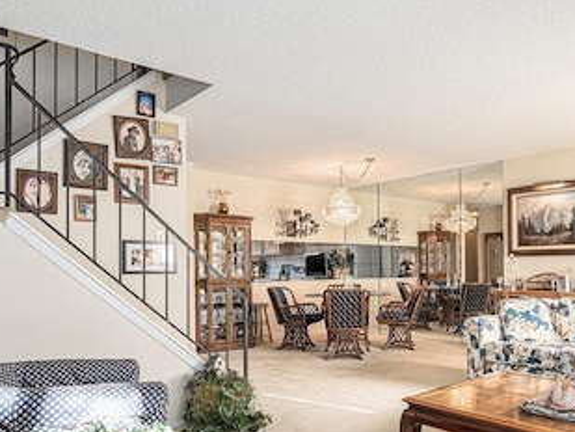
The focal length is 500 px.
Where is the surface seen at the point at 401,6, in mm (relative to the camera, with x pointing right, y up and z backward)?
(675, 1189, -2994)

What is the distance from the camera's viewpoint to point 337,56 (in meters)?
3.74

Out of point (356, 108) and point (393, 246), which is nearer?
point (356, 108)

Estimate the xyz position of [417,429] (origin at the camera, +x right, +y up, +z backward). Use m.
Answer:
(0.77, -1.25, -2.76)

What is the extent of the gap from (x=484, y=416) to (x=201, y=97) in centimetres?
359

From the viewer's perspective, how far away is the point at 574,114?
474 cm

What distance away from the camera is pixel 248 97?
4728 millimetres

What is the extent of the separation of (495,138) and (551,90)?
1.58 m

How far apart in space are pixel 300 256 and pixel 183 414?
5.55m

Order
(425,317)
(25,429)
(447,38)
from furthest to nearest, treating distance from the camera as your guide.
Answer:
(425,317) > (447,38) > (25,429)

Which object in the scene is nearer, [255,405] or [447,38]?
[447,38]

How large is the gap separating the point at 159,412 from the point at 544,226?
5658 mm

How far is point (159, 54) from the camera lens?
3.94 metres

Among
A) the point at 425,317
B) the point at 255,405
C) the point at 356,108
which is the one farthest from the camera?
the point at 425,317

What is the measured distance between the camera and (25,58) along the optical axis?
520 cm

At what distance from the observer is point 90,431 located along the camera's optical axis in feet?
5.34

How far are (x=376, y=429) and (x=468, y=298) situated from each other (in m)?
5.48

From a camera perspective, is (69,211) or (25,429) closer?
(25,429)

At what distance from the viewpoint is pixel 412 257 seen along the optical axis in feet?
36.4

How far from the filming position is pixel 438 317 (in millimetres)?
10041

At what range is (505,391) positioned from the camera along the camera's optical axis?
2895 millimetres

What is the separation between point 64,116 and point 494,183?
7428mm

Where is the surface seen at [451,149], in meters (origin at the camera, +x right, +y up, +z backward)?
(2.10, 0.82, -6.30)
